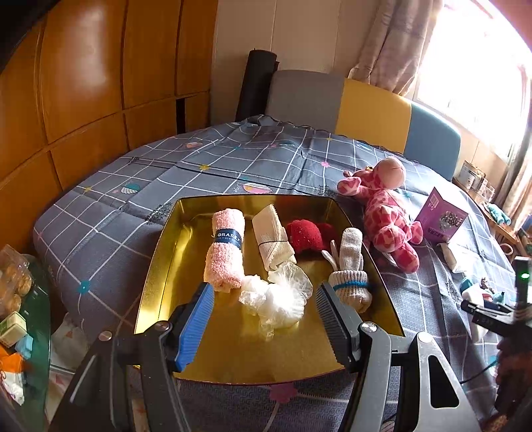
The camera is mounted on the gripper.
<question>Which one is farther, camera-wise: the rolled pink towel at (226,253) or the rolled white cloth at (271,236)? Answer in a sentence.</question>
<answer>That would be the rolled white cloth.</answer>
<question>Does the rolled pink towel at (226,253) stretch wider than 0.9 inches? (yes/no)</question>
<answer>yes</answer>
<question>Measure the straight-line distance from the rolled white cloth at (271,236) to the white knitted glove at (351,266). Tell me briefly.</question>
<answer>Close to 5 inches.</answer>
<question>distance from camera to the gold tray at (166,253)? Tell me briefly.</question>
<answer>Close to 11 inches.</answer>
